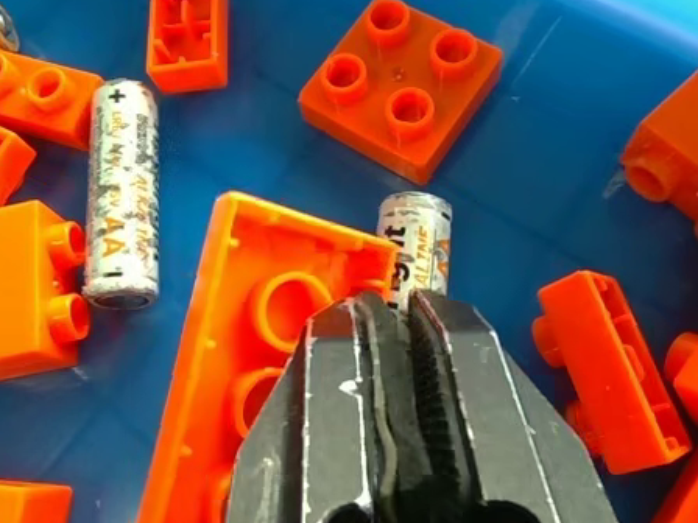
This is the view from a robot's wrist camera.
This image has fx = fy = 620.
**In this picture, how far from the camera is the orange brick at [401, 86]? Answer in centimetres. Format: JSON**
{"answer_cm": 12.3}

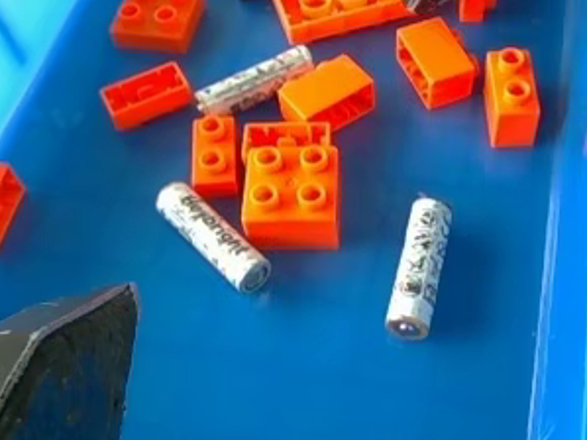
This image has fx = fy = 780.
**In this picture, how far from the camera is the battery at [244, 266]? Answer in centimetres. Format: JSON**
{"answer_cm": 24.2}

